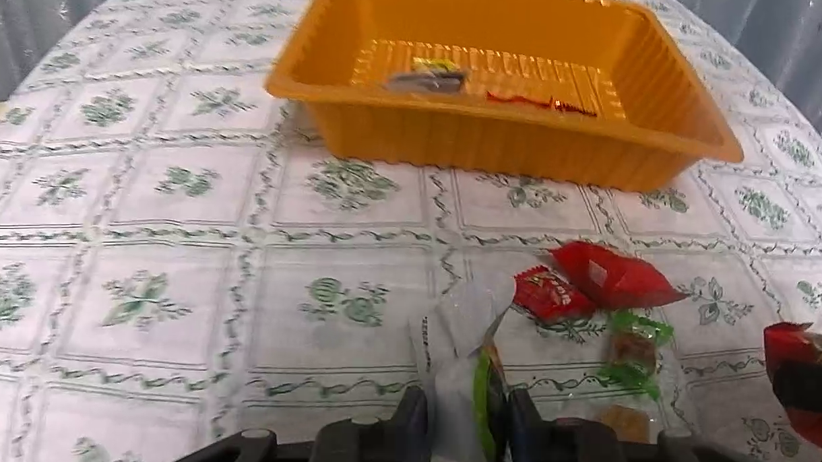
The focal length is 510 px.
1. The orange tray at <603, 56> from the red snack packet at <614, 281>, distance?
0.270 meters
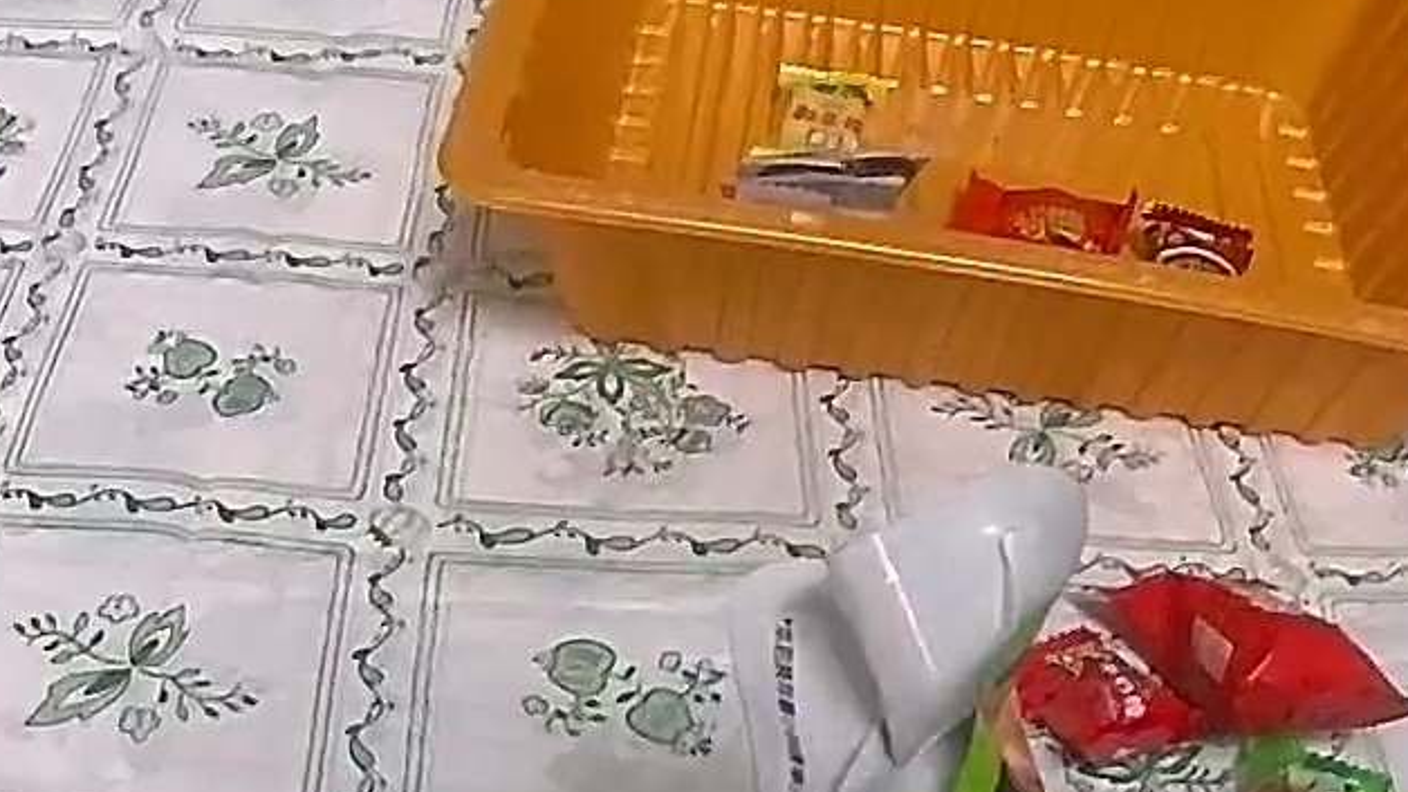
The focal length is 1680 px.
2. The orange tray at <1066, 14> from the red snack packet at <1265, 671>, distance?
0.268 meters
